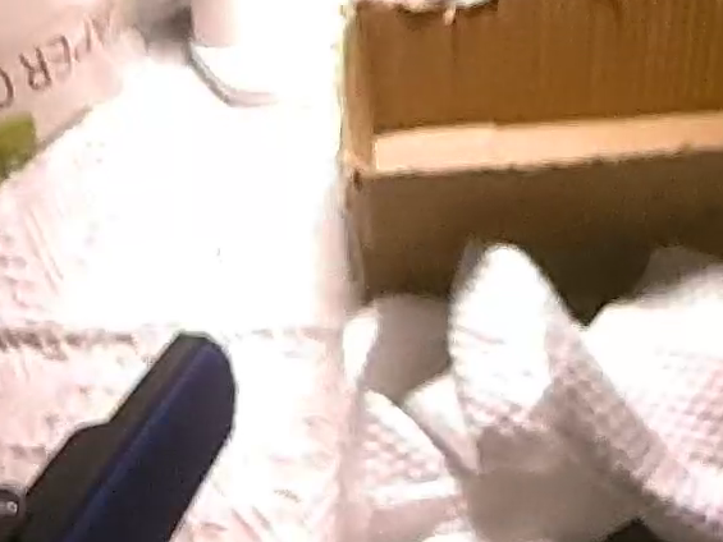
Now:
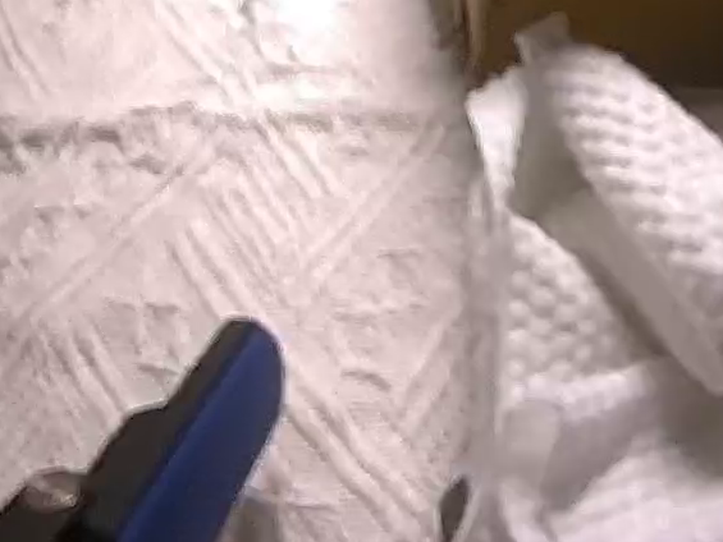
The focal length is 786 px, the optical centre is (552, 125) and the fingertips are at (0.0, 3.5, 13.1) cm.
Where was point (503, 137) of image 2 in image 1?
[362, 342]
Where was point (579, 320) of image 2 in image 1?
[411, 453]
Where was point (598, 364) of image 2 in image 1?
[422, 479]
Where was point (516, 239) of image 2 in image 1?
[368, 405]
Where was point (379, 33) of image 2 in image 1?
[312, 269]
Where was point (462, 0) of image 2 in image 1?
[353, 250]
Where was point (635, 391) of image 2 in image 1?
[439, 494]
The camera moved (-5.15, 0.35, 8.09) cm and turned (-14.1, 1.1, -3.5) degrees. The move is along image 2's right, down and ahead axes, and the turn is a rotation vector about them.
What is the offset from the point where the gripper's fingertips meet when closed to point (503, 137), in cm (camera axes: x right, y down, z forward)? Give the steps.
In image 1: (362, 342)
Lens distortion: too large to triangulate
Estimated depth ≈ 13.9 cm
Right of the camera = (x − centre x) × depth / focal length = (503 − 552) × 13.9 / 786 = -0.9 cm
Down from the camera = (y − centre y) × depth / focal length = (137 − 125) × 13.9 / 786 = 0.2 cm
Offset = (right, down, depth) − fingertips = (-0.9, 0.2, 13.9) − (0.0, 3.5, 13.1) = (-0.9, -3.3, 0.8) cm
Is that point where the fingertips would close? no
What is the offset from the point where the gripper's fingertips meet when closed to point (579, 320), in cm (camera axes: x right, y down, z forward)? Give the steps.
In image 1: (411, 453)
Lens distortion: too large to triangulate
Estimated depth ≈ 12.0 cm
Right of the camera = (x − centre x) × depth / focal length = (579 − 552) × 12.0 / 786 = 0.4 cm
Down from the camera = (y − centre y) × depth / focal length = (320 − 125) × 12.0 / 786 = 3.0 cm
Offset = (right, down, depth) − fingertips = (0.4, 3.0, 12.0) − (0.0, 3.5, 13.1) = (0.4, -0.5, -1.1) cm
Is that point where the fingertips would close? yes
